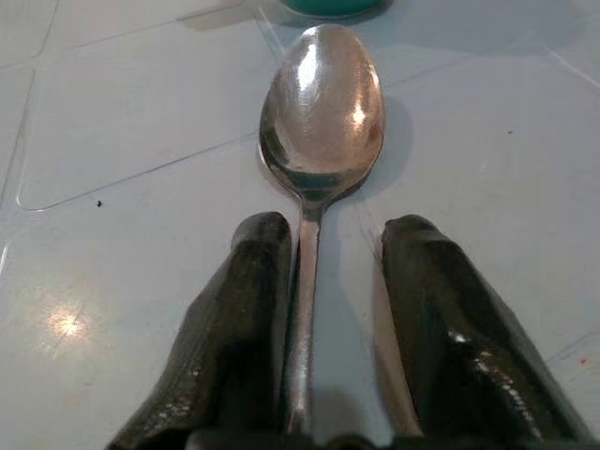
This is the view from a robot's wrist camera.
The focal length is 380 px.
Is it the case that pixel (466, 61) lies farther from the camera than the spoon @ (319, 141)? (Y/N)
Y.
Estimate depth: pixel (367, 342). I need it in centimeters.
About 8.5 cm.
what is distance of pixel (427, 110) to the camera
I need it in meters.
About 0.136 m.
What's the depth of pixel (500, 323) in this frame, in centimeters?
About 6.7 cm.
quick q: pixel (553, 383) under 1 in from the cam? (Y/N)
N.
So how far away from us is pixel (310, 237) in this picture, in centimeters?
About 10.7 cm.
